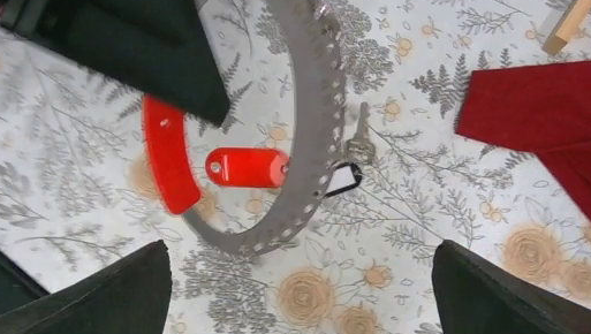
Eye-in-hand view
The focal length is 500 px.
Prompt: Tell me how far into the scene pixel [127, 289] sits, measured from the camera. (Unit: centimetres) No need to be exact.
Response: The depth is 11 centimetres.

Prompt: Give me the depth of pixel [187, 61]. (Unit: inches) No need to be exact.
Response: The depth is 8 inches.

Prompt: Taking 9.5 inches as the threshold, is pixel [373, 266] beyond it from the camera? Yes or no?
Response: yes

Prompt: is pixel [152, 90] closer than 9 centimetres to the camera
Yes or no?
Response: no

